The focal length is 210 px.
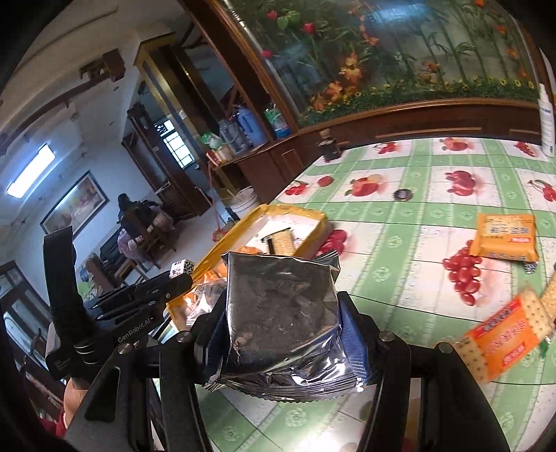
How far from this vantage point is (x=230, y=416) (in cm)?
18.3

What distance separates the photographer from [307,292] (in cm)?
10.2

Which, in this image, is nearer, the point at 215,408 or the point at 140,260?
the point at 215,408

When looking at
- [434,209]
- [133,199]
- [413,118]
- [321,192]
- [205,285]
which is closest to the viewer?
[434,209]

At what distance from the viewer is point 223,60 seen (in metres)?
1.16

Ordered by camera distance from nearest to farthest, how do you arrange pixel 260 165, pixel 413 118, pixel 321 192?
pixel 321 192 → pixel 413 118 → pixel 260 165

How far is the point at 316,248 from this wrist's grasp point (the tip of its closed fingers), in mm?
212

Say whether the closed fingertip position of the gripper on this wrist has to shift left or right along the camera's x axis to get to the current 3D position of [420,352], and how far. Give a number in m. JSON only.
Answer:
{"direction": "right", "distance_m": 0.054}

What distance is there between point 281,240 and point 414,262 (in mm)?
222

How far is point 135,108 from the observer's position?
251.5 cm

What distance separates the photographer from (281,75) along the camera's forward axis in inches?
46.38

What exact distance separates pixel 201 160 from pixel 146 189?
3014 millimetres

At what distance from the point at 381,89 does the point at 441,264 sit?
1.21 m

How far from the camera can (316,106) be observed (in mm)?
1237

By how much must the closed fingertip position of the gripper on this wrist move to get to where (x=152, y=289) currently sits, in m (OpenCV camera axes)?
(-0.139, 0.016, 0.062)

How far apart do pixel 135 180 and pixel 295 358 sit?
536.1cm

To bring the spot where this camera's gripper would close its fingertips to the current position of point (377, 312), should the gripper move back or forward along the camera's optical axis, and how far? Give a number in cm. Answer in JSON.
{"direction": "forward", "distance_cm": 8.4}

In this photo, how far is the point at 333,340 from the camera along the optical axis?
3.51 inches

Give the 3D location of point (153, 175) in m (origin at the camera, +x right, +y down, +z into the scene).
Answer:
(-2.945, -1.448, 4.026)

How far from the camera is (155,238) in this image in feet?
9.45

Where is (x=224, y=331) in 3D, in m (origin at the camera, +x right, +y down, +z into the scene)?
(-0.027, 0.041, 0.088)

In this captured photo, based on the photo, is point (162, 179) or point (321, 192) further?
point (162, 179)

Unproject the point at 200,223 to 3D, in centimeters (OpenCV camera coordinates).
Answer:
(-138.7, -27.2, 338.8)

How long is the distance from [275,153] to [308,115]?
0.38 metres

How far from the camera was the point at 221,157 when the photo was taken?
191.1 centimetres

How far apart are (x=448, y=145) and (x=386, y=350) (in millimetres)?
551

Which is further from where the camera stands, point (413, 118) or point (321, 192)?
point (413, 118)
